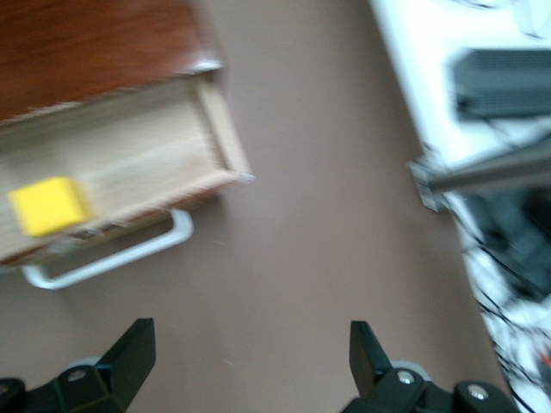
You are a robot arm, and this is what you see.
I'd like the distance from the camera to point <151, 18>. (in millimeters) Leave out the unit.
313
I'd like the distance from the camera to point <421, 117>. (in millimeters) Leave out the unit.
563
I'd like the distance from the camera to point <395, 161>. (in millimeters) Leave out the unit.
598
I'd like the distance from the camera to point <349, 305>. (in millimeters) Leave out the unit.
564
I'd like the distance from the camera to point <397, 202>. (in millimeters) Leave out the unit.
593
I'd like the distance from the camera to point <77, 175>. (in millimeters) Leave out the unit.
373
